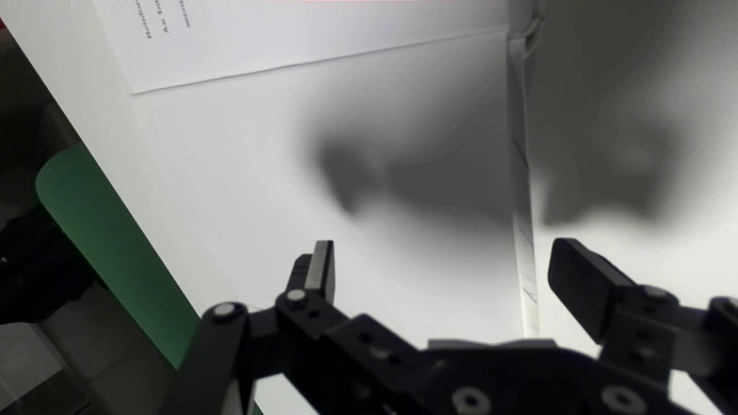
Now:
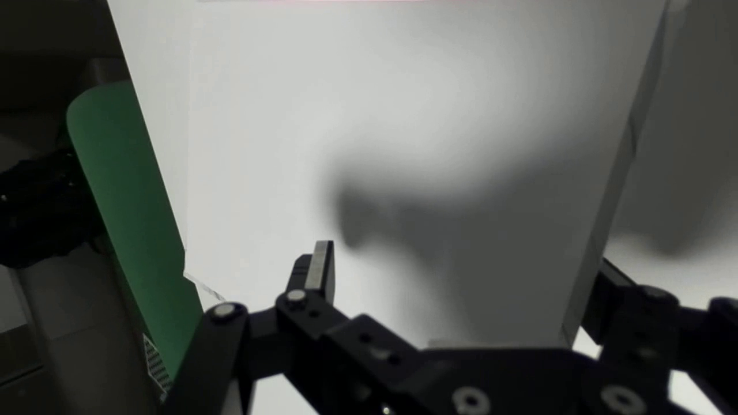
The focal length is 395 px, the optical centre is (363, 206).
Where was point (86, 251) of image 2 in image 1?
[97, 288]
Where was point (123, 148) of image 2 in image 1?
[97, 207]
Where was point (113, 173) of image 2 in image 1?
[95, 231]
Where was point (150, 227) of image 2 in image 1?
[144, 272]
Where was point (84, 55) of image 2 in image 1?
[37, 104]
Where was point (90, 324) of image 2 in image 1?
[122, 355]
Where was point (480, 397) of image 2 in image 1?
on the gripper
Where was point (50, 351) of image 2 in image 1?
[92, 389]
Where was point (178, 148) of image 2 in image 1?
[146, 202]
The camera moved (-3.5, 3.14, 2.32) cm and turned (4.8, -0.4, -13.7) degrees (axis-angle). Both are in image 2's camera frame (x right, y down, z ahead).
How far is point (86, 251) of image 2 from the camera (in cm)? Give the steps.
Same point in image 1: (97, 288)
Lens distortion: small
Corrected for the turn = (97, 288) rotated by (-4.8, 0.4, 13.7) degrees = (81, 256)
Parallax in x = 81 - 86 = -5 px, too small to triangulate
Depth by eye ≈ 156.5 cm
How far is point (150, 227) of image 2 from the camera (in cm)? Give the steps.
Same point in image 1: (144, 272)
Lens distortion: small
Corrected for the turn = (144, 272) rotated by (-4.8, 0.4, 13.7) degrees = (132, 252)
Parallax in y = 252 - 227 = 25 px
Pixels from centre = 252 - 206 = 46 px
Depth = (focal length * move down - pixels from centre * move ahead) / parallax = (395 * 3.14 - 46 * 2.32) / 25 = (1240.3 - 106.72) / 25 = 1133.58 / 25 = 45.3 cm
